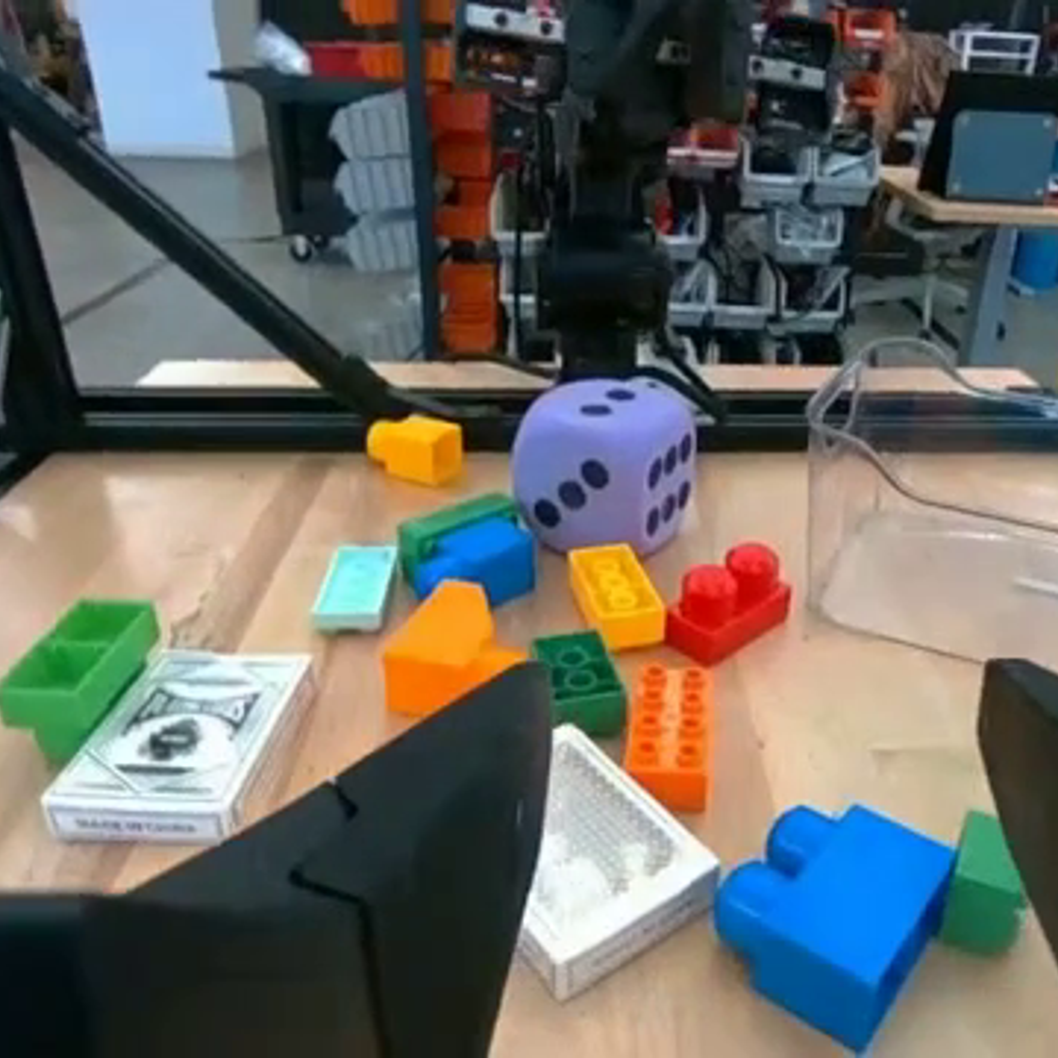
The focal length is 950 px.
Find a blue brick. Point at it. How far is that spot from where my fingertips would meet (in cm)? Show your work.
Where the fingertips would meet: at (765, 693), depth ≈ 10.9 cm
Blue brick: at (827, 912), depth ≈ 28.7 cm
Forward = object depth - fingertip depth = 28.7 - 10.9 = 17.8 cm
Right of the fingertips ≈ 3.6 cm
Down from the fingertips ≈ 9.7 cm
Total distance = √(forward² + right² + down²) = √(17.8² + 3.6² + 9.7²) = 20.6 cm
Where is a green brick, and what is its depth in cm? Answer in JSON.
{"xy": [586, 680], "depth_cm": 40.3}
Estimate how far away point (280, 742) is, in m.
0.378
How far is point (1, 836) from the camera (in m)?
0.337
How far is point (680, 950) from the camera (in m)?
0.309
